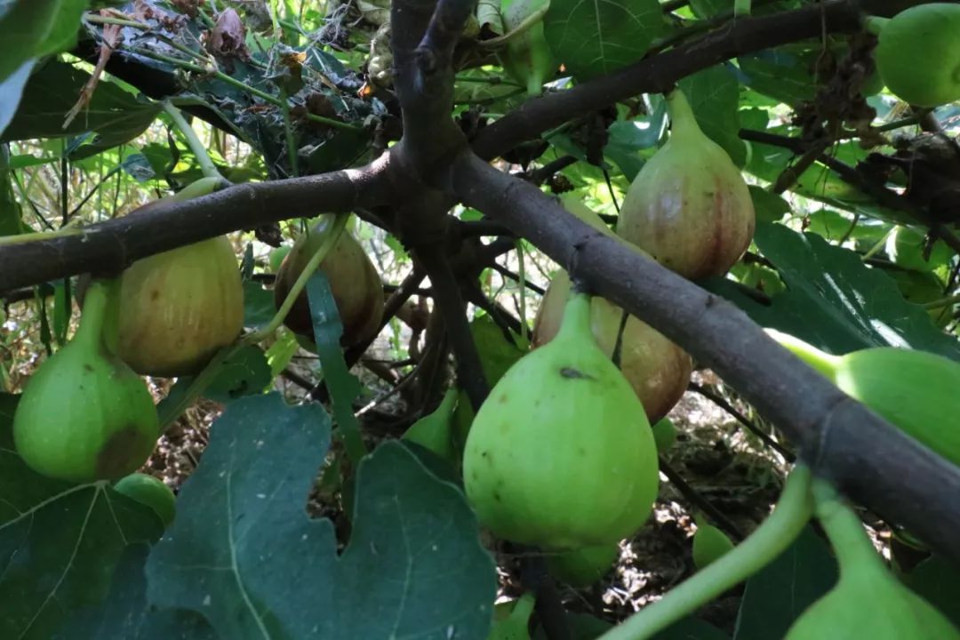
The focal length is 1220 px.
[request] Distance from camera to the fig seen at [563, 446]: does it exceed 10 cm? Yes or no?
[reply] Yes
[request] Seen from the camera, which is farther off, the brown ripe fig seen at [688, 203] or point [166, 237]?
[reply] brown ripe fig seen at [688, 203]
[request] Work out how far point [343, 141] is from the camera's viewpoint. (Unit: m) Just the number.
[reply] 0.572
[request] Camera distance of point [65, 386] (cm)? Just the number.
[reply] 39.5
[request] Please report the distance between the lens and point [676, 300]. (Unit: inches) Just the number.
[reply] 12.9
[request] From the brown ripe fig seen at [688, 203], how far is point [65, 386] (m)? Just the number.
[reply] 0.237
